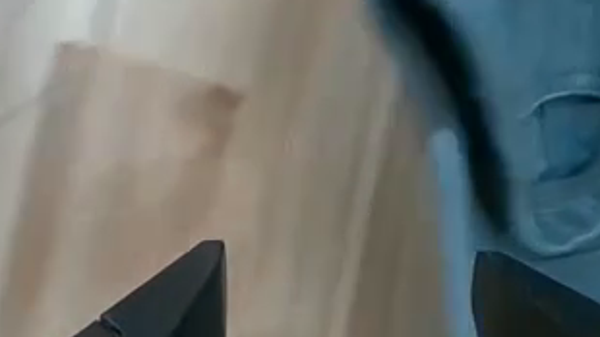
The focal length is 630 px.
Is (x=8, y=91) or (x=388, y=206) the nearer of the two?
(x=8, y=91)

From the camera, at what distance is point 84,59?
0.482ft

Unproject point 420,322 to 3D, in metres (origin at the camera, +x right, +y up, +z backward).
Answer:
(0.038, -0.048, -0.195)

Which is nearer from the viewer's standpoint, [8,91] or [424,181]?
[8,91]

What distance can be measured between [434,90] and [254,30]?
0.060 m

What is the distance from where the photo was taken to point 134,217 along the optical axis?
0.153 m

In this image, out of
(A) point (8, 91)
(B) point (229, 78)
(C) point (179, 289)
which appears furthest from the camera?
(B) point (229, 78)

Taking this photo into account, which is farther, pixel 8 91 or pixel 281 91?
pixel 281 91

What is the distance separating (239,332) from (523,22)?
0.128 meters

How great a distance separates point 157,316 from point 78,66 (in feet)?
0.292

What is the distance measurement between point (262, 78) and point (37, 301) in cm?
7.7

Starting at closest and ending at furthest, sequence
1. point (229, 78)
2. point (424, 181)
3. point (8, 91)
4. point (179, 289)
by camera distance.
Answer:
point (179, 289), point (8, 91), point (229, 78), point (424, 181)

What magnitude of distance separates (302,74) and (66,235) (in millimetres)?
74

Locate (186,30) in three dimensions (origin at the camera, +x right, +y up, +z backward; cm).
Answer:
(-2.8, 3.5, -15.8)

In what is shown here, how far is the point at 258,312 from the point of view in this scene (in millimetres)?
169

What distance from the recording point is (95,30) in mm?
148

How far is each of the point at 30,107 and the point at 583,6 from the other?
0.167 meters

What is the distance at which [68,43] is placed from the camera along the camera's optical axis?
0.477 feet

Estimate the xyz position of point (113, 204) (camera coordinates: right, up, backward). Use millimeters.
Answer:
(-45, -9, -151)

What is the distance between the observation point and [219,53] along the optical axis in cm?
16.2

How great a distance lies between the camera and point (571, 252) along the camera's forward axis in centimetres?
19.6

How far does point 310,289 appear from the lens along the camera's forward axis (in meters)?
0.177

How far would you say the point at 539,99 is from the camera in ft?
0.658
